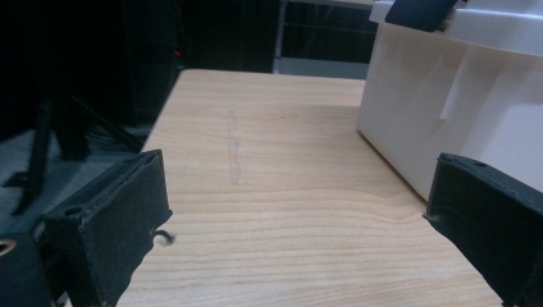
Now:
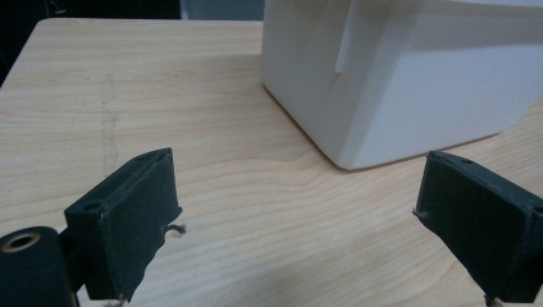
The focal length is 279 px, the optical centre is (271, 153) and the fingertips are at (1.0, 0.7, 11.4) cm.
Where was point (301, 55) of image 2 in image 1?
[404, 104]
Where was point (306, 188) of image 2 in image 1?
[403, 222]
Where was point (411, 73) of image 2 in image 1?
[520, 124]
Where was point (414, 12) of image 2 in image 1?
[525, 70]
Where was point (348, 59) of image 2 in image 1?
[455, 108]
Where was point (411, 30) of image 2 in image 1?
[522, 84]
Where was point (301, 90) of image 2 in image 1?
[400, 135]
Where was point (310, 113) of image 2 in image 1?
[408, 156]
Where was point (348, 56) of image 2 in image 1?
[455, 106]
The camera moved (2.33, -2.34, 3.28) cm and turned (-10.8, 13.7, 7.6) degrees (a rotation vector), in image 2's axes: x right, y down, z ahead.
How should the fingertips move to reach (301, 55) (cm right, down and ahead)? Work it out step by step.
In image 1: (404, 104)
Lens distortion: small
Corrected for the turn = (404, 104) rotated by (10.8, -13.7, -7.6) degrees = (324, 41)
Parallax in x = 324 - 301 = 23 px
Pixels from centre = 324 - 271 = 53 px
Depth = (focal length * move right - pixels from centre * move ahead) / parallax = (279 * 2.33 - 53 * 3.28) / 23 = (650.07 - 173.84) / 23 = 476.23 / 23 = 20.7 cm
Right of the camera = (x - centre x) * depth / focal length = (301 - 271) * 20.7 / 279 = 2.2 cm
Down from the camera = (y - centre y) * depth / focal length = (55 - 153) * 20.7 / 279 = -7.3 cm
From the fingertips = (right, down, depth) - fingertips = (2.2, -7.3, 20.7) - (1.0, 0.7, 11.4) = (1.2, -8.0, 9.3) cm
Would closing now pinch that exact spot? no
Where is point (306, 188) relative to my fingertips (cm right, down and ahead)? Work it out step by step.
In image 1: (403, 222)
Lens distortion: small
Corrected for the turn = (403, 222) rotated by (10.8, -13.7, -7.6) degrees = (330, 153)
Parallax in y = 153 - 188 = -35 px
Pixels from centre = 153 - 153 = 0 px
Depth = (focal length * move down - pixels from centre * move ahead) / parallax = (279 * (-2.34) - 0 * 3.28) / (-35) = (-652.86 - 0) / (-35) = -652.86 / (-35) = 18.7 cm
Right of the camera = (x - centre x) * depth / focal length = (306 - 271) * 18.7 / 279 = 2.3 cm
Down from the camera = (y - centre y) * depth / focal length = (188 - 153) * 18.7 / 279 = 2.3 cm
From the fingertips = (right, down, depth) - fingertips = (2.3, 2.3, 18.7) - (1.0, 0.7, 11.4) = (1.3, 1.6, 7.3) cm
Would closing now pinch that exact spot? no
